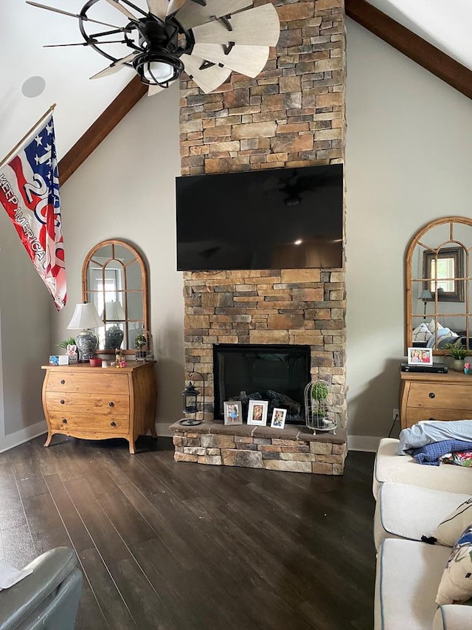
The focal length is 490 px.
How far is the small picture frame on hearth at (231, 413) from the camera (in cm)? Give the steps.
Edge pixels: (232, 400), (232, 425)
Actual size ≈ 21.3 cm
Size in pixels = 425 - 400 = 25 px
Depth = focal length · actual size / size in pixels = 490 · 21.3 / 25 = 417.5 cm
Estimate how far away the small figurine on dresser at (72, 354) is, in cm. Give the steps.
Edge pixels: (70, 344), (73, 363)
Actual size ≈ 19.6 cm
Size in pixels = √((73 - 70)² + (363 - 344)²) = 19 px
Depth = focal length · actual size / size in pixels = 490 · 19.6 / 19 = 505.5 cm
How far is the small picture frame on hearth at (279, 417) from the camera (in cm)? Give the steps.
Edge pixels: (280, 408), (277, 428)
Actual size ≈ 17.3 cm
Size in pixels = √((280 - 277)² + (428 - 408)²) = 20 px
Depth = focal length · actual size / size in pixels = 490 · 17.3 / 20 = 423.9 cm
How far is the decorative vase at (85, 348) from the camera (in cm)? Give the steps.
Edge pixels: (86, 330), (86, 362)
Actual size ≈ 32.6 cm
Size in pixels = 362 - 330 = 32 px
Depth = focal length · actual size / size in pixels = 490 · 32.6 / 32 = 499.2 cm
